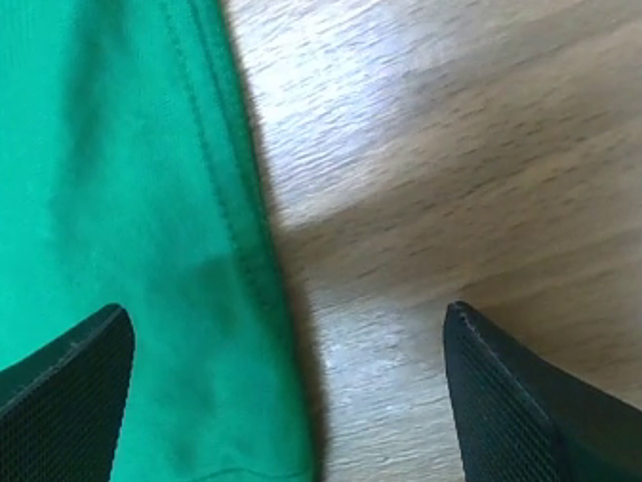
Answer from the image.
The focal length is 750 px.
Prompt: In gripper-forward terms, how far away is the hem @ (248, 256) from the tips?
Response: Around 1.8 centimetres.

